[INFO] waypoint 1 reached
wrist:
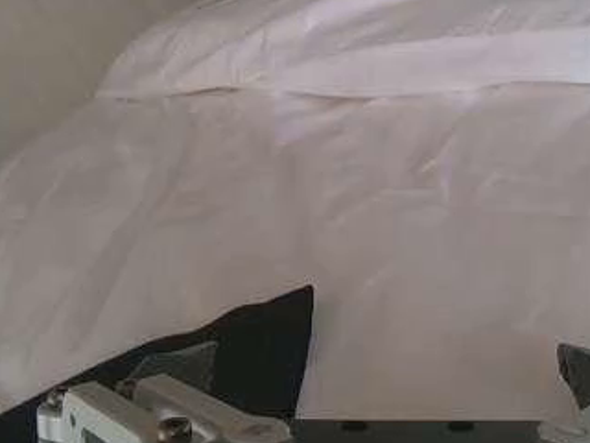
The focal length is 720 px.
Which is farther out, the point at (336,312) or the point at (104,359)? the point at (104,359)
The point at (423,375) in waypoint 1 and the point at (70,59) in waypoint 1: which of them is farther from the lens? the point at (70,59) in waypoint 1
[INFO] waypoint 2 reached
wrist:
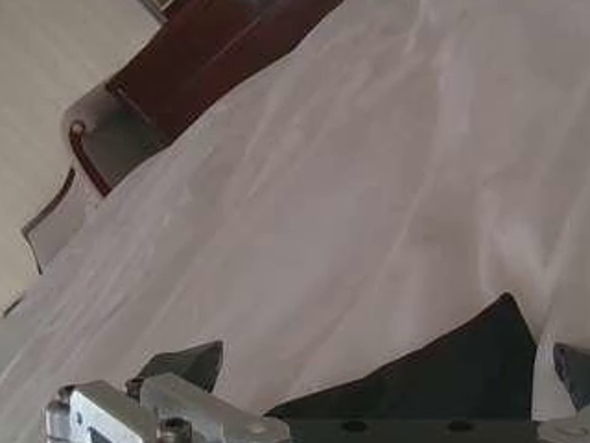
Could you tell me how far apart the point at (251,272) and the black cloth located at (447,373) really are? 273 millimetres
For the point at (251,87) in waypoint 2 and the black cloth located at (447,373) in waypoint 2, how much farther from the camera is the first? 1078 millimetres
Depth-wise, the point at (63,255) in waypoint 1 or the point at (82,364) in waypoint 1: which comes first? the point at (82,364) in waypoint 1
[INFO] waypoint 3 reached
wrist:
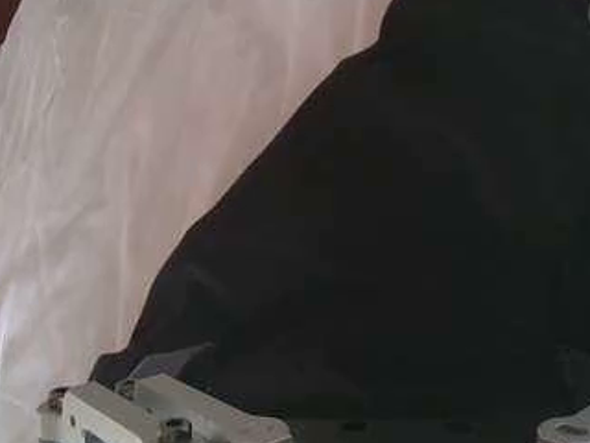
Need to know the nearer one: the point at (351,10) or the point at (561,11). the point at (561,11)
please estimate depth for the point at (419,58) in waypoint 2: 621 millimetres
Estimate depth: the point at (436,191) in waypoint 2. 398 millimetres
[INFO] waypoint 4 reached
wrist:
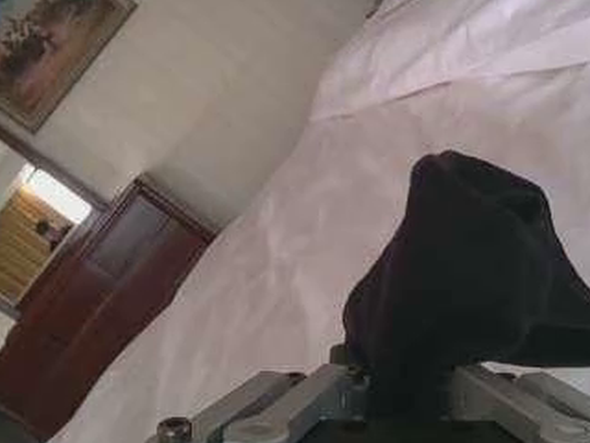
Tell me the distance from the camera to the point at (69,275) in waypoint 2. 1188 millimetres
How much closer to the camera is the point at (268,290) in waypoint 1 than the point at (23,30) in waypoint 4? 3158 millimetres
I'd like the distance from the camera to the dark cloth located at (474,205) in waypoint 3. 216 millimetres
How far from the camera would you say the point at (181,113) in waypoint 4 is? 3637 millimetres
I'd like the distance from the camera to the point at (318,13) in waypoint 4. 3658 millimetres
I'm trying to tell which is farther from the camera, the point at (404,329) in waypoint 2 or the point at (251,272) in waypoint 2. the point at (251,272) in waypoint 2
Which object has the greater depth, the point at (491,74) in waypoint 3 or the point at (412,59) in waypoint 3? the point at (412,59) in waypoint 3
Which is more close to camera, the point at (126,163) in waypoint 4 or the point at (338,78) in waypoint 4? the point at (338,78) in waypoint 4
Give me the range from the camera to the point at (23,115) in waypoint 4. 3538 millimetres
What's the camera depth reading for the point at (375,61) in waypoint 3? 284 millimetres
